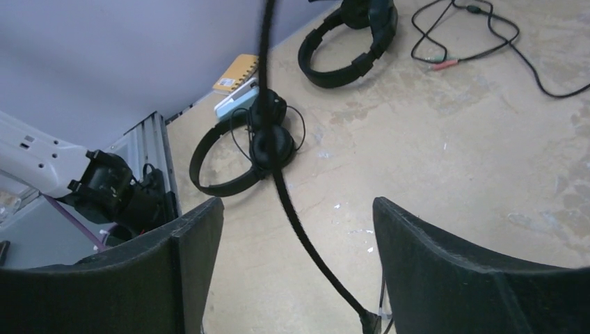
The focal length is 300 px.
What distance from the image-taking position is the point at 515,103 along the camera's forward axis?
36.1 cm

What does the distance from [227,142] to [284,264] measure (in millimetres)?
264

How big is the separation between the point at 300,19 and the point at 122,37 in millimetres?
369

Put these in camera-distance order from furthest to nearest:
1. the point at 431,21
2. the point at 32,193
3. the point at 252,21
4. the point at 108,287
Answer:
the point at 32,193
the point at 252,21
the point at 431,21
the point at 108,287

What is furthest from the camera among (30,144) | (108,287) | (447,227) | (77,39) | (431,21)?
(77,39)

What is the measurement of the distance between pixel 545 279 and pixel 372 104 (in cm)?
43.1

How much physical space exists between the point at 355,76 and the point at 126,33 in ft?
1.49

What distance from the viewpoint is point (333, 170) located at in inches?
16.56

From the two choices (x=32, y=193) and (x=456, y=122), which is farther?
(x=32, y=193)

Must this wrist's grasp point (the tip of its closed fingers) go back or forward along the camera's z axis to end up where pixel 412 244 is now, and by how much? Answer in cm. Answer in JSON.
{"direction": "back", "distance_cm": 5.2}

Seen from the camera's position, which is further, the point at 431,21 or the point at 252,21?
the point at 252,21

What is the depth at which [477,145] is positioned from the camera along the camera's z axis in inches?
13.92

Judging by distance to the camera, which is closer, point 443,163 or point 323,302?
point 323,302

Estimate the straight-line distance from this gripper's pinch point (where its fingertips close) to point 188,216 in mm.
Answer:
54

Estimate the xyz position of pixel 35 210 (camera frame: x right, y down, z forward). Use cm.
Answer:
(-62.5, 9.0, 70.2)

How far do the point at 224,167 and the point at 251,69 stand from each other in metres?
0.23

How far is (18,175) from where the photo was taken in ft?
1.17

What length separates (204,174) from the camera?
0.53 meters

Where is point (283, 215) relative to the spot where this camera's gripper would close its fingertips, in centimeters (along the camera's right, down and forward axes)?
(-2.2, 4.4, 26.8)

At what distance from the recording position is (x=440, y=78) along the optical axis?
42.5cm

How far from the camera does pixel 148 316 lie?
0.251ft

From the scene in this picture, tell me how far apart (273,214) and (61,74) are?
523 mm

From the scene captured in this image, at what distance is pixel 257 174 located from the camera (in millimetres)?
445

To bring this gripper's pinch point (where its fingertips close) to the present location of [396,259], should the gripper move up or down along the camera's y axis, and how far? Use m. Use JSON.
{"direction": "down", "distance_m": 0.018}

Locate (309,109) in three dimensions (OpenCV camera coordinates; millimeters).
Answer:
(15, -104, 503)

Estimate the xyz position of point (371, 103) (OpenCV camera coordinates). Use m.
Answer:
(0.107, -0.104, 0.455)

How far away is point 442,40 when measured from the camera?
46.1cm
